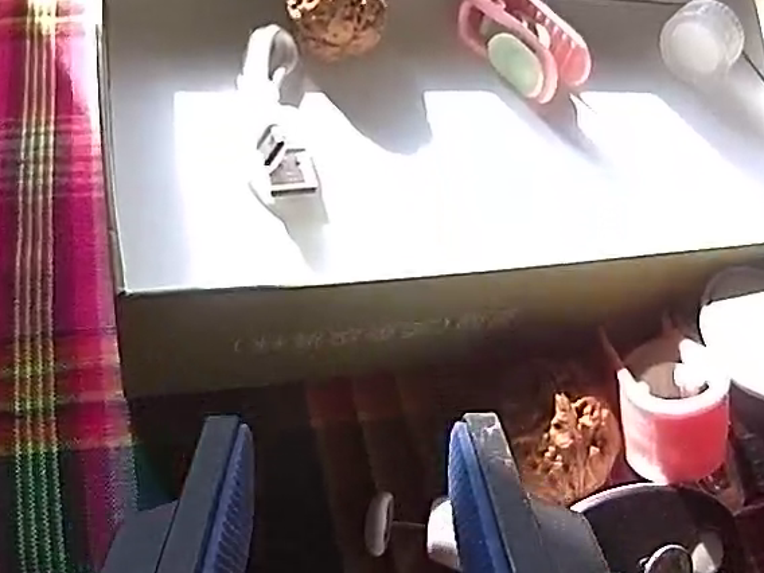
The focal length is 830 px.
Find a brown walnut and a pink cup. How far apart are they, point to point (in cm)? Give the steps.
Brown walnut: at (338, 4), depth ~ 22.3 cm
Pink cup: at (674, 418), depth ~ 14.0 cm
Gap in the image plane ~ 11.5 cm
Depth gap = 22.3 - 14.0 = 8.3 cm
Total distance = sqrt(gap in the image plane**2 + depth gap**2) = sqrt(11.5**2 + 8.3**2) = 14.2 cm
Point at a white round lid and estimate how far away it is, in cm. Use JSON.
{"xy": [761, 338], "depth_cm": 16.5}
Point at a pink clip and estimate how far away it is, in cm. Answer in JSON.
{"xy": [533, 32], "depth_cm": 25.5}
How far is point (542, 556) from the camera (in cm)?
8.8
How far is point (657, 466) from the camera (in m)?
0.14
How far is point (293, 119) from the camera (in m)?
0.22
